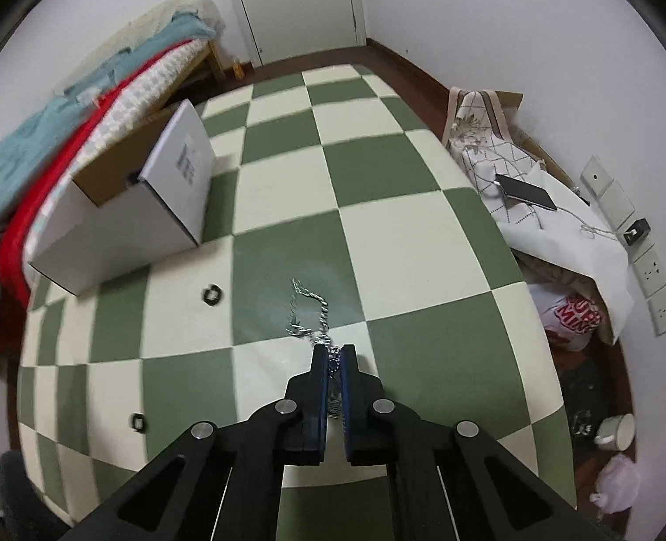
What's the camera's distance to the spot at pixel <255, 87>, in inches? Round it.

13 inches

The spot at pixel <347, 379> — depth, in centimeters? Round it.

9 centimeters

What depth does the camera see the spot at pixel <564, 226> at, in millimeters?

395 millimeters

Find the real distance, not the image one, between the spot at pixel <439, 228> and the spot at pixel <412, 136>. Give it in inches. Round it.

4 inches

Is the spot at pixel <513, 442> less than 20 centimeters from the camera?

Yes

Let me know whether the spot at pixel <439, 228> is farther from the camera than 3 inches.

Yes

